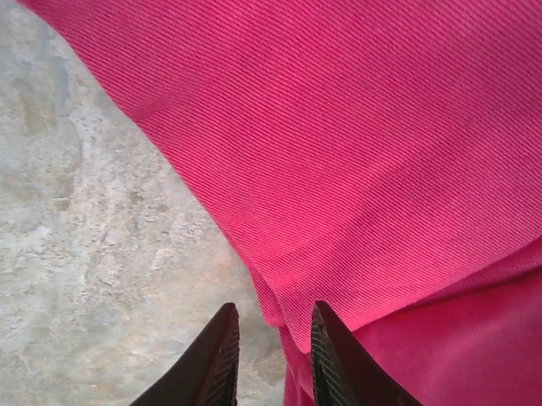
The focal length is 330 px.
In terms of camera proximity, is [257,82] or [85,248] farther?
[85,248]

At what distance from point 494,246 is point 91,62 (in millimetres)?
177

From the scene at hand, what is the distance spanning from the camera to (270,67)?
0.113 metres

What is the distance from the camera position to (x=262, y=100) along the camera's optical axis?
0.387ft

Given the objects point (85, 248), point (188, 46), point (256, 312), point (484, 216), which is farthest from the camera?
point (256, 312)

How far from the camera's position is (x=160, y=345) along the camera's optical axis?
0.750 feet

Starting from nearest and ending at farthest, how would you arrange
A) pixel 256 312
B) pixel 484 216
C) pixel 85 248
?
pixel 484 216 → pixel 85 248 → pixel 256 312

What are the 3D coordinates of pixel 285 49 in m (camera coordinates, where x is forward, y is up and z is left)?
(0.110, 0.052, -0.005)

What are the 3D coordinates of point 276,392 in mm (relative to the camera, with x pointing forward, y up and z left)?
(285, -162, -6)

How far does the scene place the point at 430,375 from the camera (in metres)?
0.171

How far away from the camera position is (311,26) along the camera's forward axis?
107 millimetres

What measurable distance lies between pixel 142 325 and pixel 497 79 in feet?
0.738

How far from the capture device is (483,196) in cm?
13.5

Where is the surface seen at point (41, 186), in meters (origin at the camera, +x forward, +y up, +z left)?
(0.148, 0.009, 0.103)

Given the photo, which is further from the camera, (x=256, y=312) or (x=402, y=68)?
(x=256, y=312)

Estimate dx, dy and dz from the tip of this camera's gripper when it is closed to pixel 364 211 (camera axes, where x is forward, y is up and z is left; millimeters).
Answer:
(41, 31, -37)

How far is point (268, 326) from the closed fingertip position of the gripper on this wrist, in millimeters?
140

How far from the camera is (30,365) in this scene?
22.9 cm

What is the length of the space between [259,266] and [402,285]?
6.7 cm

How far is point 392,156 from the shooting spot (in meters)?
0.127

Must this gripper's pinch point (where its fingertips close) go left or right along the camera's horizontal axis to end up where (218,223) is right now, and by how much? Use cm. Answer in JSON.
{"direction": "left", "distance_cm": 2.4}

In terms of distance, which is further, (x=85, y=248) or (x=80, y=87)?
(x=85, y=248)

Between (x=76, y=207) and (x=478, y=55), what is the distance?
176mm

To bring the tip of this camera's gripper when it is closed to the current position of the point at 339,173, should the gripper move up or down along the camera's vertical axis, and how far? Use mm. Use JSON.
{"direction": "up", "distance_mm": 46}

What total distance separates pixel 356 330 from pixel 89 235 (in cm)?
15.0

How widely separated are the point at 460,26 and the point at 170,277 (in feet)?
0.576

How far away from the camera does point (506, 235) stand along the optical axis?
14.3 centimetres
